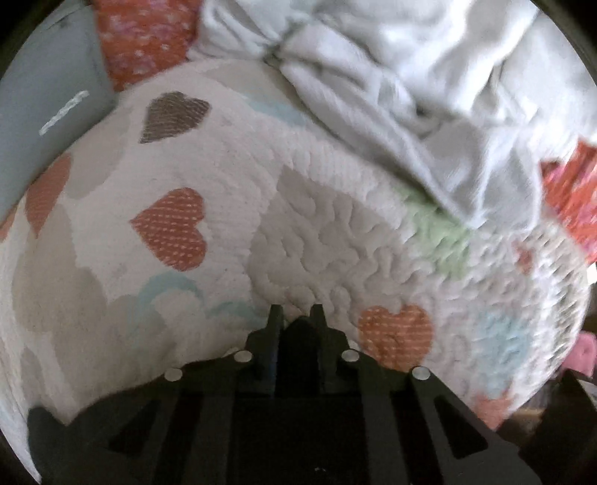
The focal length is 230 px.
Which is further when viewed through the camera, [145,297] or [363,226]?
[363,226]

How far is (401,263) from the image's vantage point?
155mm

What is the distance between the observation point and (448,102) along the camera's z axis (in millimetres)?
142

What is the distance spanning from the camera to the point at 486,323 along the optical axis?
14.5 cm

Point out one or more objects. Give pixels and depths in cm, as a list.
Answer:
- crumpled white blanket (429, 75): 13.6 cm
- heart-patterned quilt (336, 231): 15.5 cm
- quilted heart-patterned bedspread (317, 231): 15.4 cm

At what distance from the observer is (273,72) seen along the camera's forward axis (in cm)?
21.6

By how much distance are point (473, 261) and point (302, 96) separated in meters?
0.227

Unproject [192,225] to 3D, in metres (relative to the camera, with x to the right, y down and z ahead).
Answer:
(-0.071, -0.018, 0.144)

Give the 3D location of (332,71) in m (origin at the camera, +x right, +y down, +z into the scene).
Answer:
(0.033, -0.166, 0.161)

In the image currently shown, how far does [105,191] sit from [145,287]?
9.5 centimetres

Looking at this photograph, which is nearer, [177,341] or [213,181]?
[177,341]

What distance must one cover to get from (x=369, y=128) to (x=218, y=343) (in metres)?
0.187

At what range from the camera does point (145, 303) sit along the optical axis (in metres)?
0.123

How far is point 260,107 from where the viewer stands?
0.584ft

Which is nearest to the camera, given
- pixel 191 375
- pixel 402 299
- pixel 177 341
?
pixel 191 375

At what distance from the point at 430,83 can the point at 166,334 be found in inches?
11.37

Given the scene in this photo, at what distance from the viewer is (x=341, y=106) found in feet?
0.537

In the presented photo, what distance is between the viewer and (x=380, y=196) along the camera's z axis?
0.538 feet
